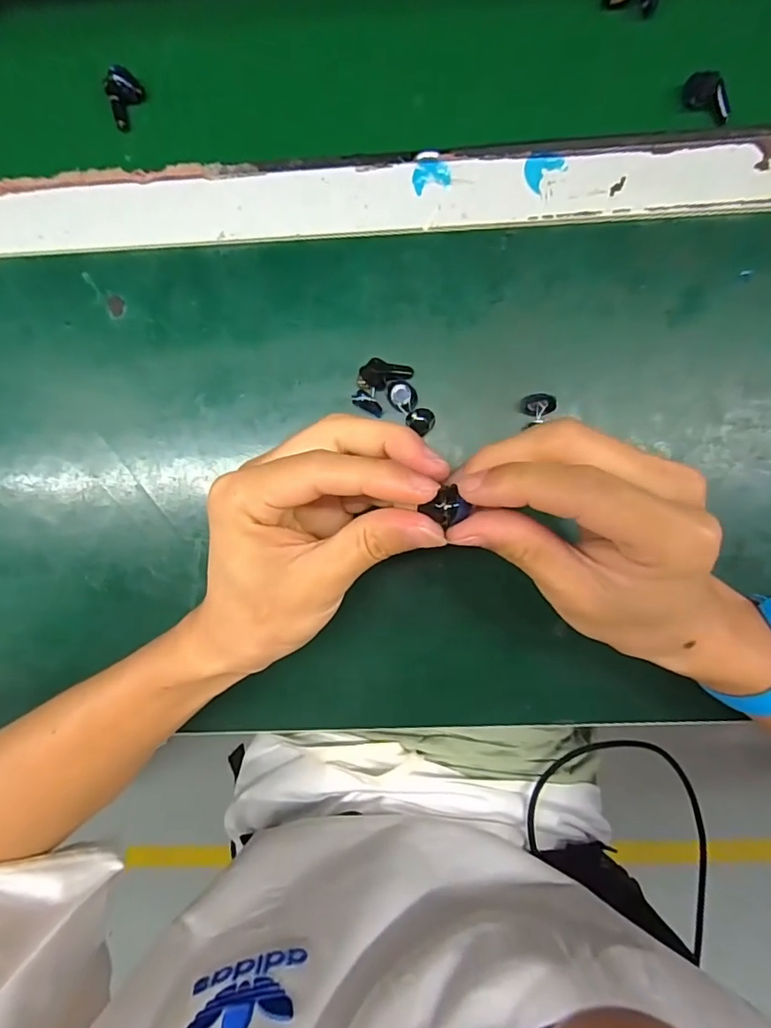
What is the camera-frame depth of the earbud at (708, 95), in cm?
29.1
